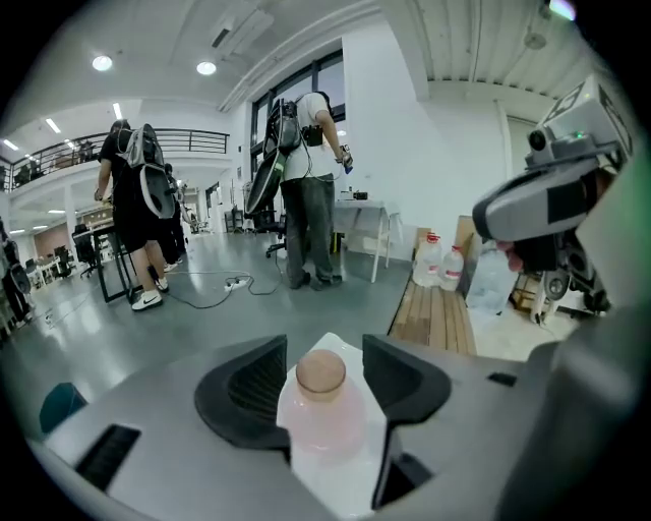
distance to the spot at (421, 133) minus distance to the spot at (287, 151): 0.72 meters.
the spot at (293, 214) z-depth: 1.20 meters.
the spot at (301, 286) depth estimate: 1.45 meters.
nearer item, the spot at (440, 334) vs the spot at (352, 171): The spot at (440, 334).
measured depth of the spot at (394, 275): 1.73 meters.
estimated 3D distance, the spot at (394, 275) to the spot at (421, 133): 2.06 meters.
